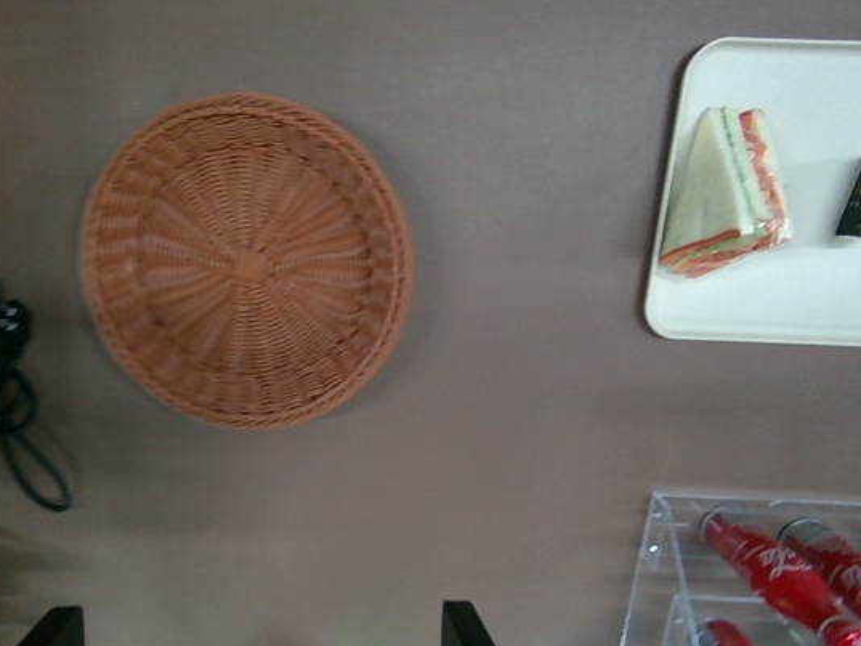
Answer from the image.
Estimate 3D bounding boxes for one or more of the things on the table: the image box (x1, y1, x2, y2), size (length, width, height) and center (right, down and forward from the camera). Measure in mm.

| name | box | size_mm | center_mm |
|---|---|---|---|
| round wicker basket | [80, 95, 412, 428] | [284, 282, 55] | [-164, -52, 562] |

